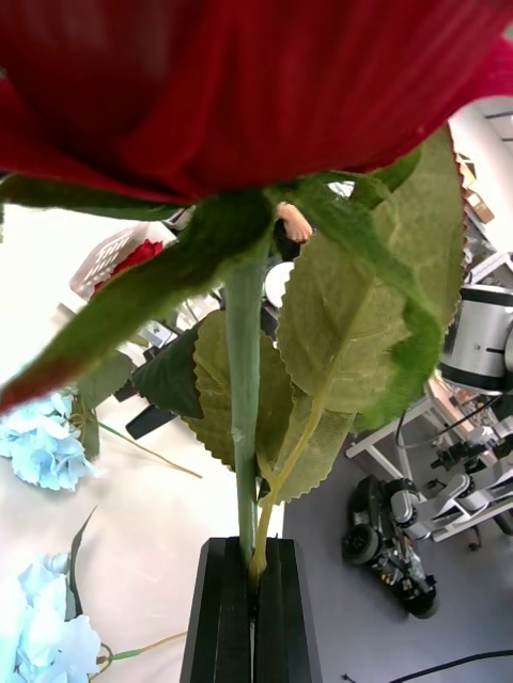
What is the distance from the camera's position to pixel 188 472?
61.5 cm

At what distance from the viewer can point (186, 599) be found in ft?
1.585

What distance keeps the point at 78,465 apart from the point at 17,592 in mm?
150

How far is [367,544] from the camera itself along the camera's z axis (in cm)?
204.1

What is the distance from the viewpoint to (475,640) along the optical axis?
2.505 meters

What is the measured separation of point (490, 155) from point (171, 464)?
5.319m

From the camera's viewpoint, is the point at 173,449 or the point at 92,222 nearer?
the point at 173,449

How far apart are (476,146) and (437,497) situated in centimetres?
415.2

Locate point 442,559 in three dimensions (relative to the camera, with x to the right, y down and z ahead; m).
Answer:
(1.316, 1.526, 2.894)

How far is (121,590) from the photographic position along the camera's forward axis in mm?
434

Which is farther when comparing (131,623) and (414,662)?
(414,662)

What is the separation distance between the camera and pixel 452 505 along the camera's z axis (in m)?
2.098

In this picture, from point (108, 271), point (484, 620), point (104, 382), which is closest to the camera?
point (104, 382)

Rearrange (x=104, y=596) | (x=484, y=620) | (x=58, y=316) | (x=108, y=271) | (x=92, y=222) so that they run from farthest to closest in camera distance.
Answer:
(x=484, y=620), (x=92, y=222), (x=108, y=271), (x=58, y=316), (x=104, y=596)

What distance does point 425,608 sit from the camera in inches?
82.81

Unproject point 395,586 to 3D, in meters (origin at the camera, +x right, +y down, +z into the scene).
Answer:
(0.731, 1.266, 2.141)

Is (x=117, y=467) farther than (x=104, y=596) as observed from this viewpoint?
Yes

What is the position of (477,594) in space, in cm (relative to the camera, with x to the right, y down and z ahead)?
(158.4, 180.5, 294.3)

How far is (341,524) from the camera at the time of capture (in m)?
2.244

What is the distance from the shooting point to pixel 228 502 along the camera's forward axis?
0.637m

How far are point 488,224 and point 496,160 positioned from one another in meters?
0.684

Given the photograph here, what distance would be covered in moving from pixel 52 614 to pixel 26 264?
506 mm

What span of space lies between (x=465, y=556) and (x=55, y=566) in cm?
367.8
